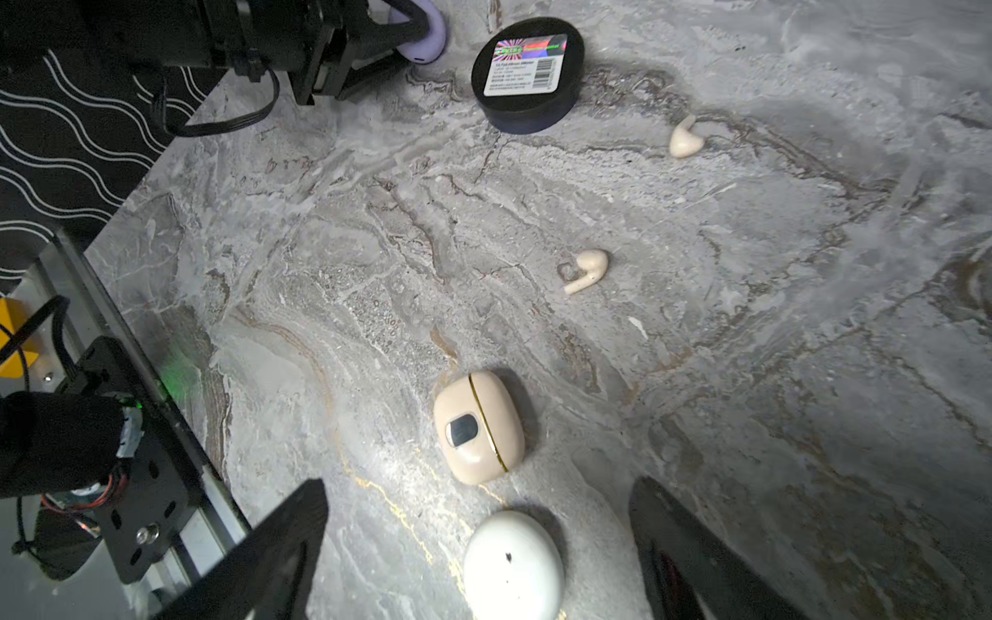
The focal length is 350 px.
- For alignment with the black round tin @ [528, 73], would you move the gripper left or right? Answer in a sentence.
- Relative to the end effector, the black round tin @ [528, 73] falls on the right.
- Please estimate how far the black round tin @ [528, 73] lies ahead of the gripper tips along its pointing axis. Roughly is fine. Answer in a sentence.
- Ignoring sideways offset, the black round tin @ [528, 73] is ahead of the fingertips along the gripper's pointing direction by 23 cm.
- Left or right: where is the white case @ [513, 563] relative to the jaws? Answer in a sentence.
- Relative to the gripper, the white case @ [513, 563] is on the right.
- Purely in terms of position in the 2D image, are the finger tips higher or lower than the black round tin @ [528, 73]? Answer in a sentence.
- The finger tips are lower in the 2D image.
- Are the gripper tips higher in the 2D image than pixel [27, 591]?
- Yes.
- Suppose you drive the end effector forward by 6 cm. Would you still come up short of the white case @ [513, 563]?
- No
